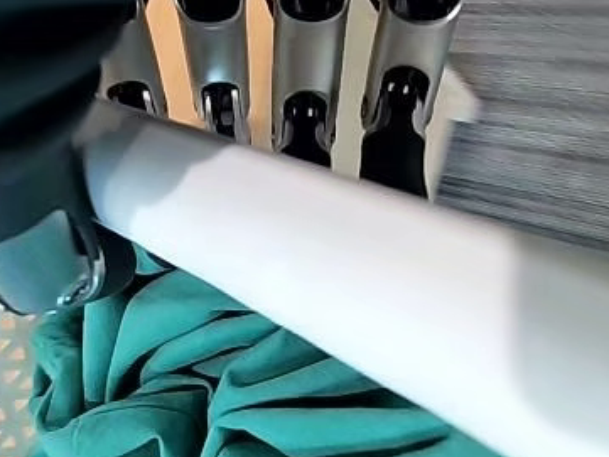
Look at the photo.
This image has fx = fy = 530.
Between point [571, 27] and point [301, 117], the lens is nearest to point [301, 117].
Point [432, 220] appears at a camera distance of 6.3 cm.
Between point [132, 319] and point [2, 388], the one that comes first in depth is point [132, 319].
The camera is separated from point [120, 284] by 9.5 cm.
The camera is separated from point [36, 329] by 17.1 cm.
